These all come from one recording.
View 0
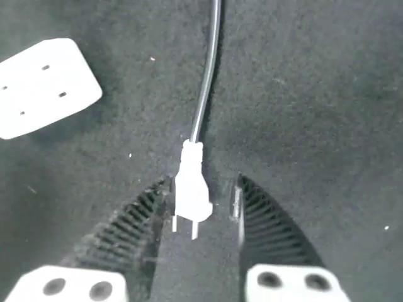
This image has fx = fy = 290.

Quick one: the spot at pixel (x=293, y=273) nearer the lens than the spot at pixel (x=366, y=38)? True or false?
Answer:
true
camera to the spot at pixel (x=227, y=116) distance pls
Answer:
roughly 139 mm
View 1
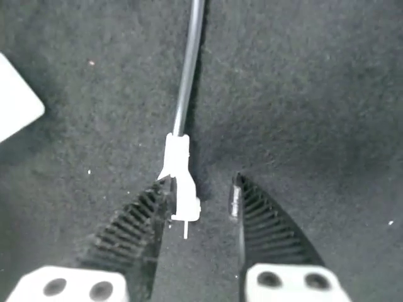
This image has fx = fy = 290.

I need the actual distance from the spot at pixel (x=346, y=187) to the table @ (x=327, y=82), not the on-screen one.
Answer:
roughly 51 mm
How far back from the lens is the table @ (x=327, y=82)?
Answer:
roughly 113 mm
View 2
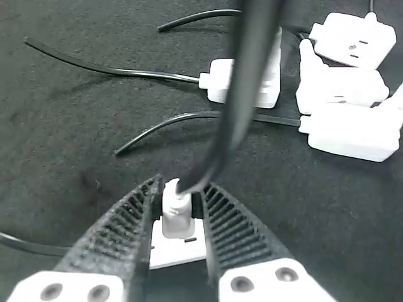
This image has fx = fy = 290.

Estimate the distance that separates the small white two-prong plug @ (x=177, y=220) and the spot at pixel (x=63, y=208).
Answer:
roughly 91 mm
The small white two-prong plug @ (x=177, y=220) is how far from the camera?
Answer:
roughly 119 mm
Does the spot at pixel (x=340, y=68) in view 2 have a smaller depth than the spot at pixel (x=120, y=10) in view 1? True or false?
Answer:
false
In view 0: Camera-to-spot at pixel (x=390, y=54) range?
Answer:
roughly 124 mm
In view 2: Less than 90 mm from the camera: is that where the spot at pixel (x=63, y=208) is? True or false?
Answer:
false
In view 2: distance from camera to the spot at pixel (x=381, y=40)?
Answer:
roughly 198 mm
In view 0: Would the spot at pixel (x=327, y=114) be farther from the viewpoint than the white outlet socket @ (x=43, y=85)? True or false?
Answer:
true
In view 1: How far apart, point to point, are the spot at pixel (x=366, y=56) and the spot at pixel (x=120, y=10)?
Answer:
roughly 93 mm
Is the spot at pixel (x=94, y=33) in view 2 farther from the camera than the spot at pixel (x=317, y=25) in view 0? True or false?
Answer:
true
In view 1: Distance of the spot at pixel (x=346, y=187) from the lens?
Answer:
roughly 132 mm
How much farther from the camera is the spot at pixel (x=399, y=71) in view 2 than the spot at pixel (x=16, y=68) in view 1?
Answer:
102 mm
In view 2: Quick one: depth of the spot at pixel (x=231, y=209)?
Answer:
roughly 104 mm
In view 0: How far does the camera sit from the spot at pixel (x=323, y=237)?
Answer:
roughly 164 mm
